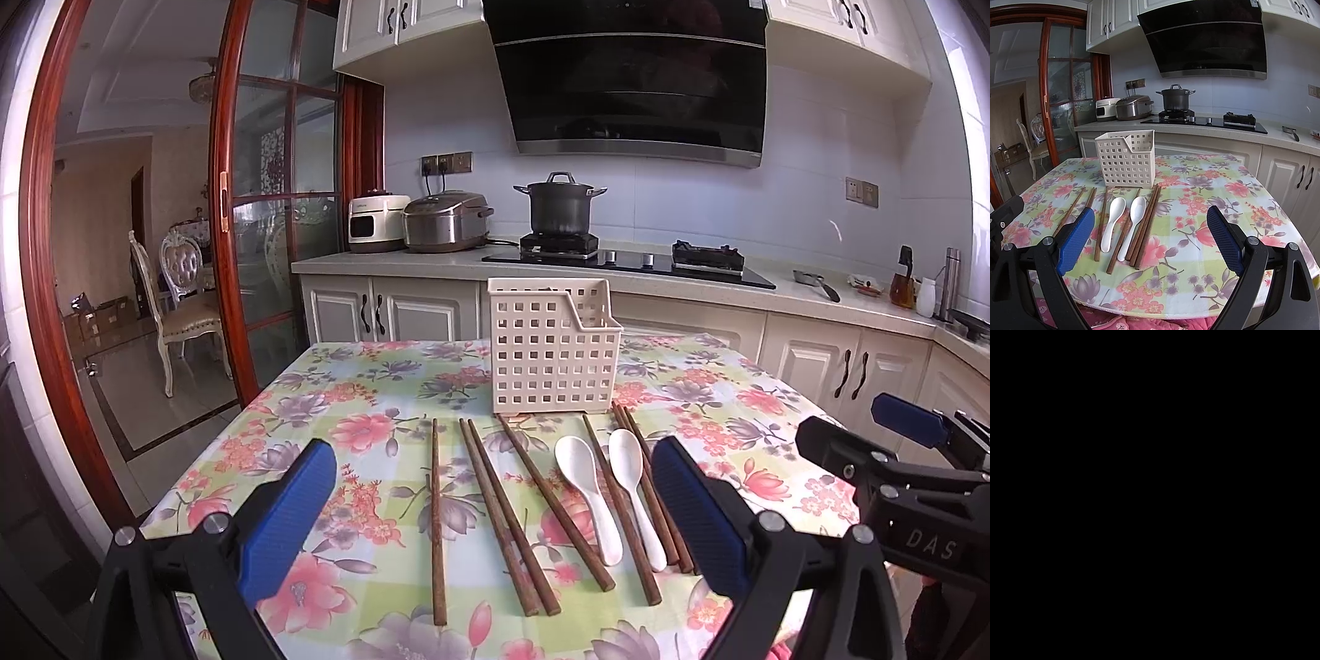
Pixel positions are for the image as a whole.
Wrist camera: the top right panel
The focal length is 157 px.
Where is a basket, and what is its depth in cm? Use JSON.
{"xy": [1127, 160], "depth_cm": 40.4}
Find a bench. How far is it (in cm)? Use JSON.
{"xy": [1239, 203], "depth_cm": 33.6}
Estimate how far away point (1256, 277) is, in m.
0.042
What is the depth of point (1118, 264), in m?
0.217
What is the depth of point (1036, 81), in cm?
334.0
